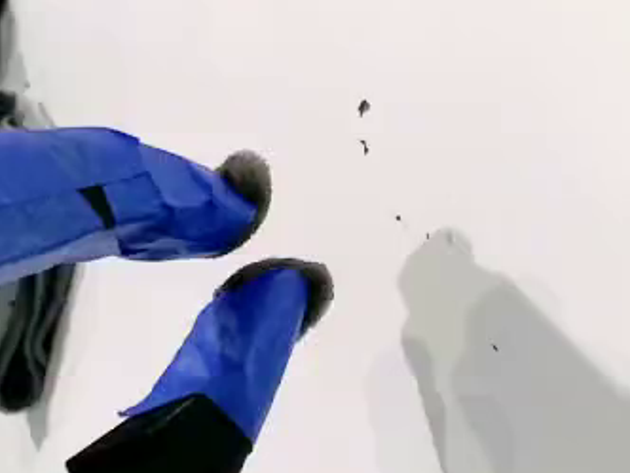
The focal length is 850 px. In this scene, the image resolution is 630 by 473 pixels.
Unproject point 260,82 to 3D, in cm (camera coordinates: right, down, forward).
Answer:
(-1.4, -3.9, 21.6)

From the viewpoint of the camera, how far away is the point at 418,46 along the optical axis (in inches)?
6.49

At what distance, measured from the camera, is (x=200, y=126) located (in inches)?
9.67

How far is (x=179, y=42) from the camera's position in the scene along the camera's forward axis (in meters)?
0.262

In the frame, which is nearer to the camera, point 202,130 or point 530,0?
point 530,0

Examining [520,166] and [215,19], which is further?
[215,19]

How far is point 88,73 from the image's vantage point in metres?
0.338

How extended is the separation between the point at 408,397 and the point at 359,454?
20mm

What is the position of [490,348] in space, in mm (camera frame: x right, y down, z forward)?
(30, 19, 145)

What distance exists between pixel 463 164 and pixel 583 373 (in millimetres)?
43

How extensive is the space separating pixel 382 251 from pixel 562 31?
57 mm

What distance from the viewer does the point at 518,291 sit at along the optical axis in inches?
5.52

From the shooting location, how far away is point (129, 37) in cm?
30.0

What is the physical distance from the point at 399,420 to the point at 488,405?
24 mm

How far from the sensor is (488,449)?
0.144 m

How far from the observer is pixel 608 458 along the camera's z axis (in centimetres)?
12.5

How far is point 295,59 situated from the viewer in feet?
0.665

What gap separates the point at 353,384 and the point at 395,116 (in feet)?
0.180

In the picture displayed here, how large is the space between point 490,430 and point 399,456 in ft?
0.081

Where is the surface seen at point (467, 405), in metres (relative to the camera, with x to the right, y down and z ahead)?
(0.026, 0.029, 0.149)
